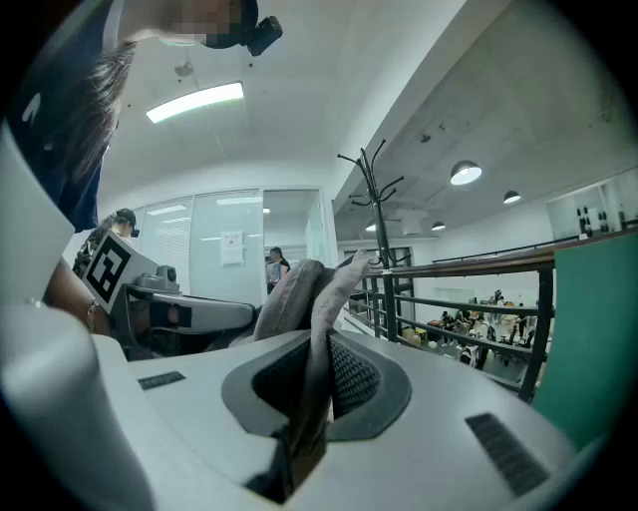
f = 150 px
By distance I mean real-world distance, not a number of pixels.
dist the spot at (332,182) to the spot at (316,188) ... 0.27 m
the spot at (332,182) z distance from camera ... 2.25 m
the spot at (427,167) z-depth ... 2.79 m
